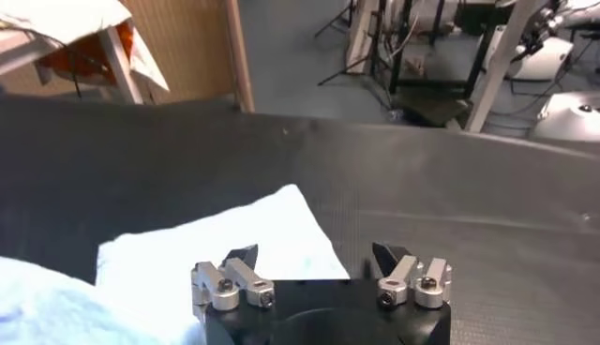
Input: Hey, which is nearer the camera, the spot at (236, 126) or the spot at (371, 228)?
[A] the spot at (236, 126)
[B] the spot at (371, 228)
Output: [B] the spot at (371, 228)
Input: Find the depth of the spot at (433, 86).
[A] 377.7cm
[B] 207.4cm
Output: [B] 207.4cm
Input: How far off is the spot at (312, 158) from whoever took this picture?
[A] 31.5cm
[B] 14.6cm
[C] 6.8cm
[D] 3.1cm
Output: [A] 31.5cm
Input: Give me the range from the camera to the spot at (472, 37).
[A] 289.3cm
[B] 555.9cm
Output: [A] 289.3cm
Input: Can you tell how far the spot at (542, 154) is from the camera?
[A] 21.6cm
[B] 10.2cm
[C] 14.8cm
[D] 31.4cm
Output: [D] 31.4cm
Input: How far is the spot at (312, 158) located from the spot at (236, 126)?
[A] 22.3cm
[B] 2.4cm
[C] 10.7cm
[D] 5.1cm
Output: [C] 10.7cm
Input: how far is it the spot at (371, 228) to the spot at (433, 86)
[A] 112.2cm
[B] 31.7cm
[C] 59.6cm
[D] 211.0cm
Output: [D] 211.0cm
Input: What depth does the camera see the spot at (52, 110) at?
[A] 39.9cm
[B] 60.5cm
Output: [A] 39.9cm
